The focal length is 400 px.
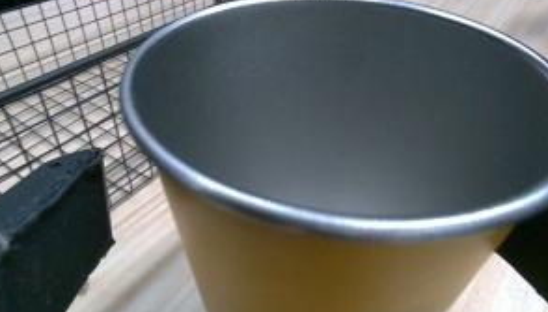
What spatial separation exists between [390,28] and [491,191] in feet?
0.177

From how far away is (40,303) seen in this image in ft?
0.207

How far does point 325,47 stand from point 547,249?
0.250 feet

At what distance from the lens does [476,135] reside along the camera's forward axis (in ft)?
0.330

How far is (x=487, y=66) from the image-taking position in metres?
0.096

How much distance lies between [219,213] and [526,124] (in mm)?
66

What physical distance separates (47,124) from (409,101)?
22.4cm

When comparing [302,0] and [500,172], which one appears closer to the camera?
[500,172]

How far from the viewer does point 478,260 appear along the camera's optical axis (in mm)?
64

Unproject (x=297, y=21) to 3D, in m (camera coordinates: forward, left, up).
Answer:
(0.118, -0.007, 0.040)

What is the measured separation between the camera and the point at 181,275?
0.171m

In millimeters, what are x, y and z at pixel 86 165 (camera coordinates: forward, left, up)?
(74, 35, -2)

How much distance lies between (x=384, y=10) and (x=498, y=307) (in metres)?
0.126

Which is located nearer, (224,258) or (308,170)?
(224,258)

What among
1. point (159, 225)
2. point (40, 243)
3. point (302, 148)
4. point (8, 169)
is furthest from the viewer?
point (8, 169)

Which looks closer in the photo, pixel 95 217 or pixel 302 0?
pixel 95 217

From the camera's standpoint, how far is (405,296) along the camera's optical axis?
0.063m

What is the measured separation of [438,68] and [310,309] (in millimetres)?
75

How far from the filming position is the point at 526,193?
0.172 feet

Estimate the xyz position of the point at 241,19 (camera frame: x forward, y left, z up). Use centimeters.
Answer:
(11.1, 0.9, 3.8)

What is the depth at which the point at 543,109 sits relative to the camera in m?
0.078

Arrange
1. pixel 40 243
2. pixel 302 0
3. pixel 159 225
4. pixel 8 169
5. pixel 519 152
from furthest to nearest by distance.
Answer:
pixel 8 169 > pixel 159 225 > pixel 302 0 > pixel 519 152 > pixel 40 243

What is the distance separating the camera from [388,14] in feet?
0.374
